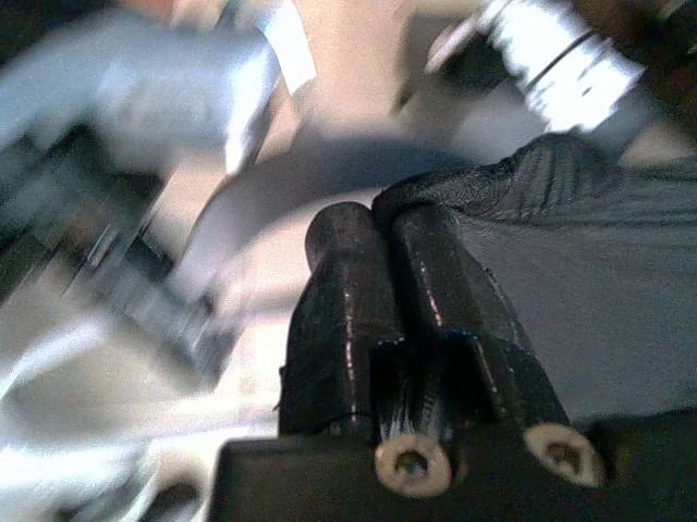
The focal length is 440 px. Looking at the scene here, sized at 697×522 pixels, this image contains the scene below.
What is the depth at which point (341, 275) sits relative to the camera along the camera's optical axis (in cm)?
6.7

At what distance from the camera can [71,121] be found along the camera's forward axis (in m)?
0.103

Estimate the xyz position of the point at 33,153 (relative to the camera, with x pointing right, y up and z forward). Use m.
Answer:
(-0.080, 0.026, 0.111)

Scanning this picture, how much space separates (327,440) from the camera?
6.2cm

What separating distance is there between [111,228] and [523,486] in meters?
0.126

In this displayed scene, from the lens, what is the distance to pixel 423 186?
0.307 ft

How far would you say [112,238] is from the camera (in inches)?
5.22

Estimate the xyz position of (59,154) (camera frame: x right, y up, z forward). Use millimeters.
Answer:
(-75, 26, 113)

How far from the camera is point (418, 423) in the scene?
0.066m

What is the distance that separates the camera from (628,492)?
53 millimetres

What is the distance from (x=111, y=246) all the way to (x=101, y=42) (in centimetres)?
6.1

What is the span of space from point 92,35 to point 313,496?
0.343 feet

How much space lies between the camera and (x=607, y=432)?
60mm

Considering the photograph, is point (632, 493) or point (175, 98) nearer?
point (632, 493)

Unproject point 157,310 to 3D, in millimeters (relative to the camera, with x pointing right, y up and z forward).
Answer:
(-70, -21, 162)

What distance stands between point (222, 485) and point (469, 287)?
44 millimetres

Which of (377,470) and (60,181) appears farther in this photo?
(60,181)

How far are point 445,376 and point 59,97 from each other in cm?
10.2

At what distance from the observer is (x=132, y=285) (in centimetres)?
14.8

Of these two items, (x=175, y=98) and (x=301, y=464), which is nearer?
(x=301, y=464)
